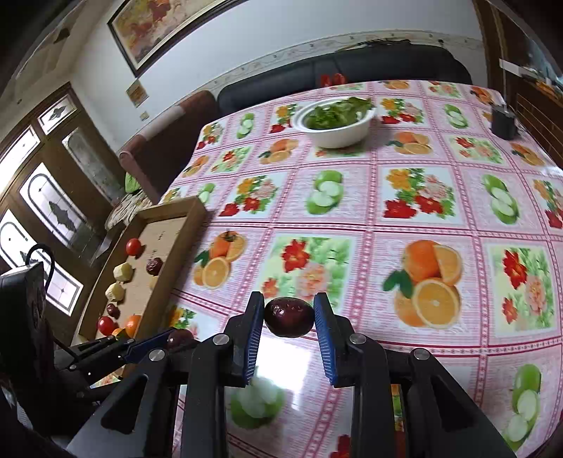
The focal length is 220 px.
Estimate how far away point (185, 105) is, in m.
1.321
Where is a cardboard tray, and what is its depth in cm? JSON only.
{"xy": [167, 229], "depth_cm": 36.7}
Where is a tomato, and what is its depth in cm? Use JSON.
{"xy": [133, 247], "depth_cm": 33.7}
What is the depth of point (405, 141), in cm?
29.6
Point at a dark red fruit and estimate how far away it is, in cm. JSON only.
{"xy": [288, 317], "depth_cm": 11.4}
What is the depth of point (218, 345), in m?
0.076
